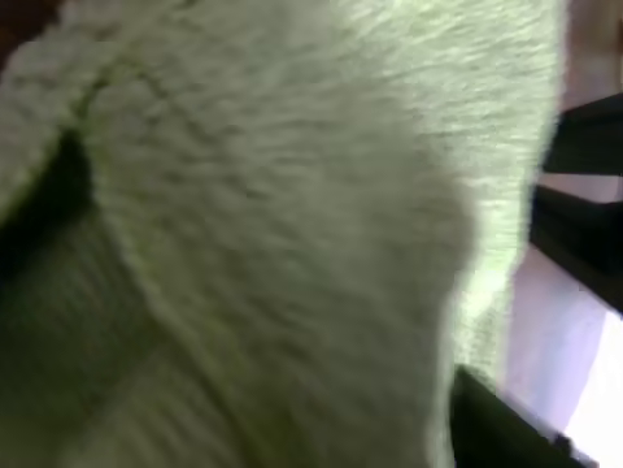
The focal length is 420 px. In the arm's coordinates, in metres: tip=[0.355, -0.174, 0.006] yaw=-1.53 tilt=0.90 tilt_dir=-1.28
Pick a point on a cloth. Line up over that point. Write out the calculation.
Cloth: pixel (221, 233)
Spot straight below the gripper: (283, 361)
Error right in the picture ≈ -0.029 m
Error up in the picture ≈ 0.041 m
Picture right, in the arm's axes = (cos(yaw), sin(yaw)) = (cos(-1.53), sin(-1.53)) = (0.041, -0.999)
Picture up, in the arm's axes = (-sin(yaw), cos(yaw)) = (0.999, 0.041)
Move = error right × picture right + error up × picture up = -0.029 × (0.041, -0.999) + 0.041 × (0.999, 0.041) = (0.040, 0.031) m
Target = tip + move = (0.355, -0.174) + (0.040, 0.031) = (0.395, -0.143) m
Length of the move = √(0.040² + 0.031²) = 0.051 m
Lined up before moving (within 0.02 m)? 0.051 ≥ 0.02, so no
